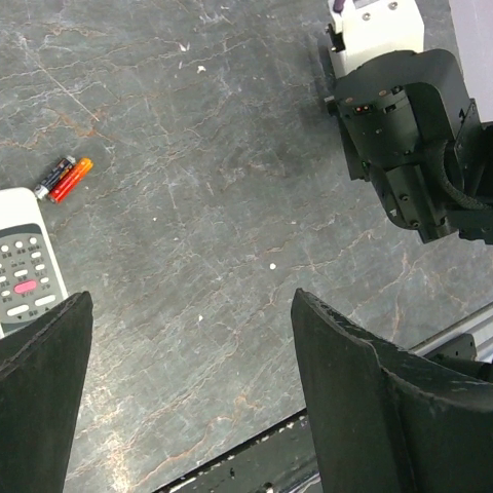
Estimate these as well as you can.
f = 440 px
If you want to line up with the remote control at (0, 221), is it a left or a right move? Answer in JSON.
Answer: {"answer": "left"}
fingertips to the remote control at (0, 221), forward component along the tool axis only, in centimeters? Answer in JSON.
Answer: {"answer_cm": 13}
